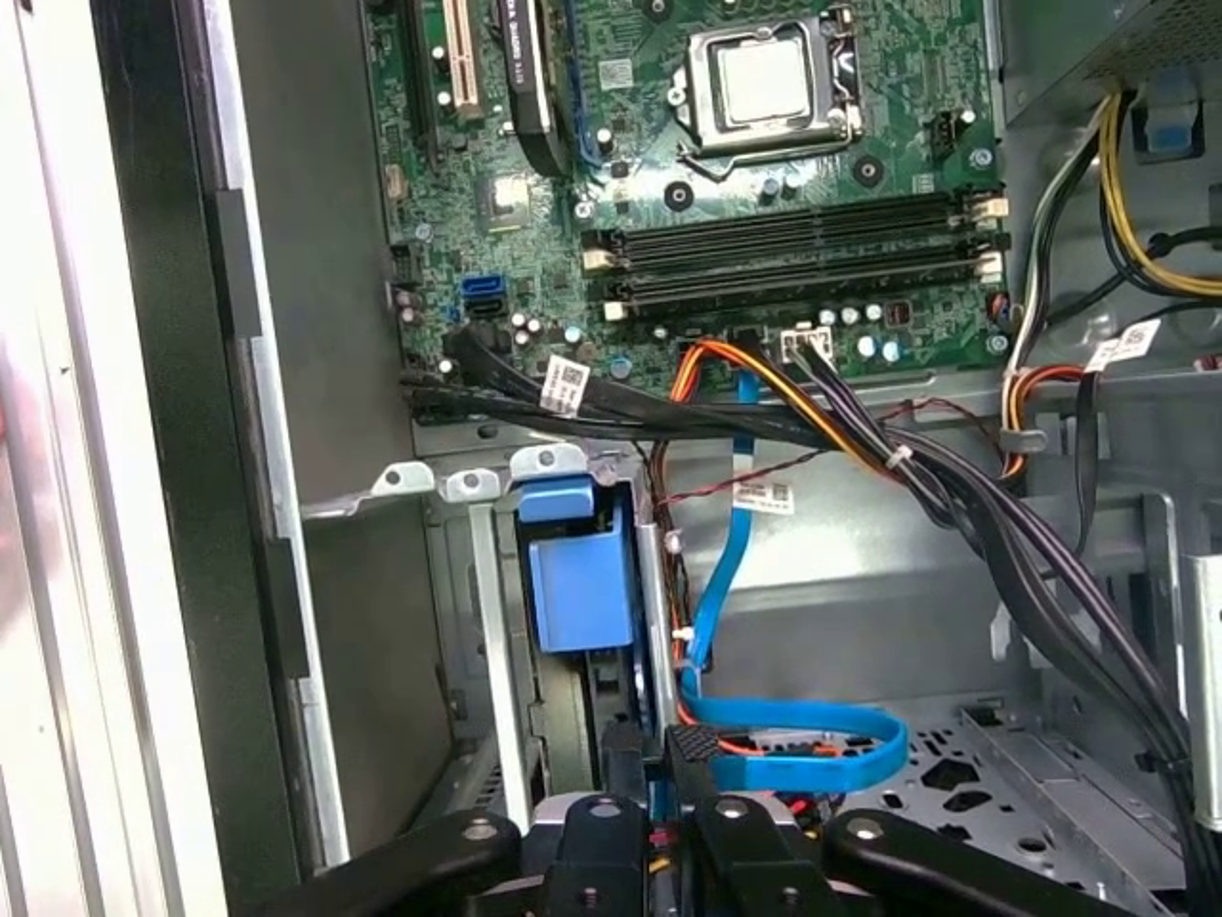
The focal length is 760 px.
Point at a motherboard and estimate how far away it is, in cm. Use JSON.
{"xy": [625, 180], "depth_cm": 30.6}
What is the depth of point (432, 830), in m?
0.106
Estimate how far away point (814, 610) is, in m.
0.330
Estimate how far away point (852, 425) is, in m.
0.253
